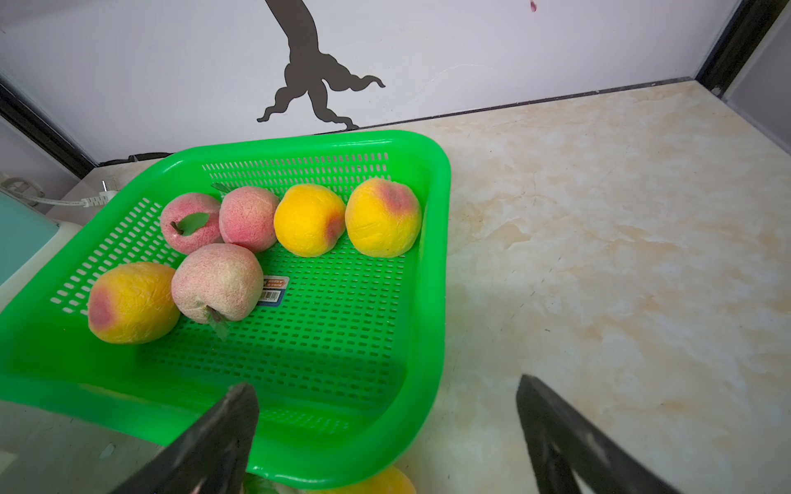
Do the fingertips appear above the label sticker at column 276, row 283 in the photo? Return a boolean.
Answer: False.
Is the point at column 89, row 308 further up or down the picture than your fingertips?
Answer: Up.
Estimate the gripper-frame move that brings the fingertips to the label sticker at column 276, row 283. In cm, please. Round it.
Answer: 13 cm left, 10 cm down, 20 cm forward.
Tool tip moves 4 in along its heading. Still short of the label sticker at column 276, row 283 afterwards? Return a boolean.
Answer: True
